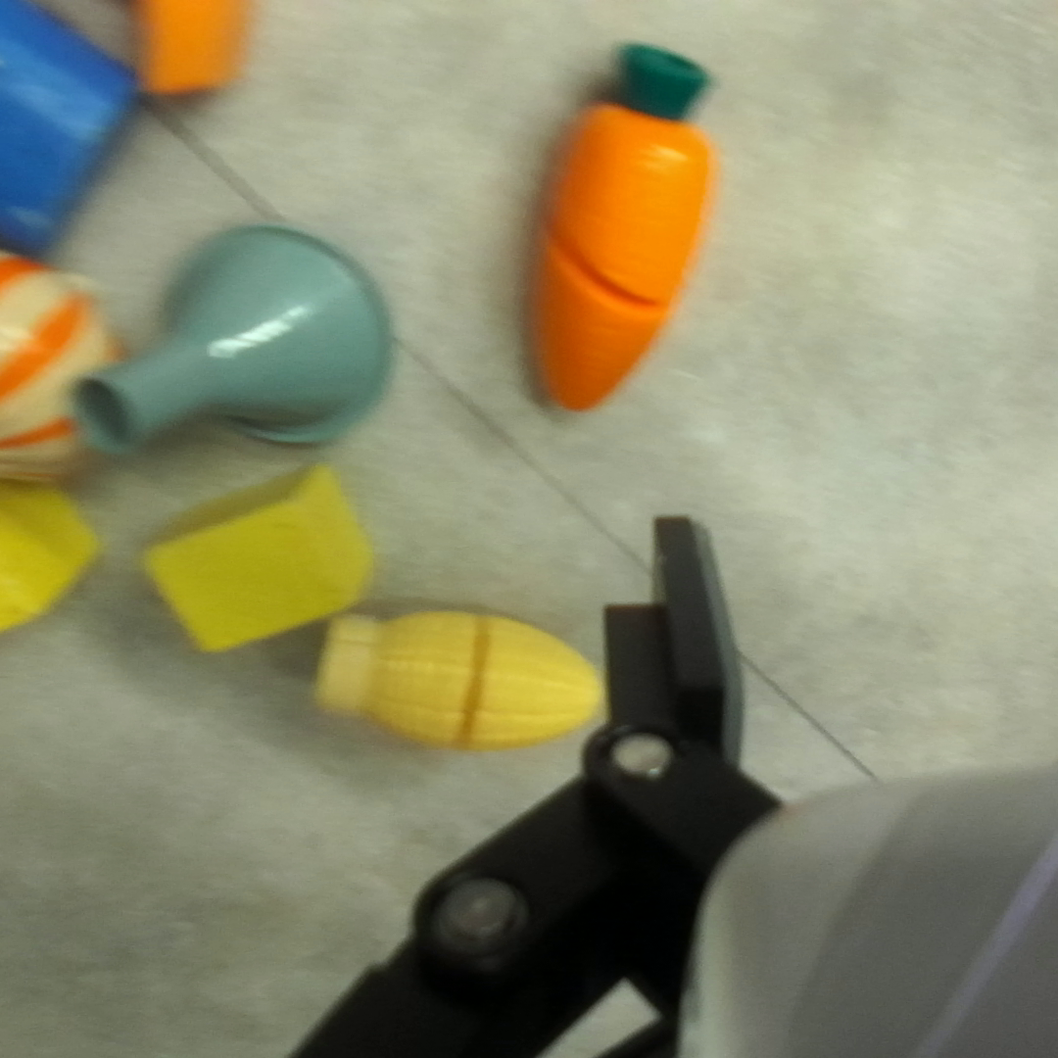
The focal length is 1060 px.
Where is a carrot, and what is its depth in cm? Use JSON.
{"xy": [635, 170], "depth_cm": 21.9}
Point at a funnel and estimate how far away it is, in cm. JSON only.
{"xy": [268, 358], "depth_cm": 23.2}
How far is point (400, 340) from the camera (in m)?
0.262
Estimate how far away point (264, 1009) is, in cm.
38.3
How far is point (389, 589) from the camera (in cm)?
29.8
